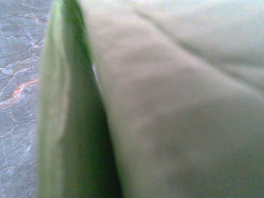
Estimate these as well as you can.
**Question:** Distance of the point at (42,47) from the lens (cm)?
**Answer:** 21.0

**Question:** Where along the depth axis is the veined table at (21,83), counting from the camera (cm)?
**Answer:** 18.4

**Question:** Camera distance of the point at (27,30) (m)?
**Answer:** 0.208

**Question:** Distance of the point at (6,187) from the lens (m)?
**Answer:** 0.149

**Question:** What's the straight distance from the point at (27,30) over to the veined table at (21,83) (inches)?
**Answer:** 3.0

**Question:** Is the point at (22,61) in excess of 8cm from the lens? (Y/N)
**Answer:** Y

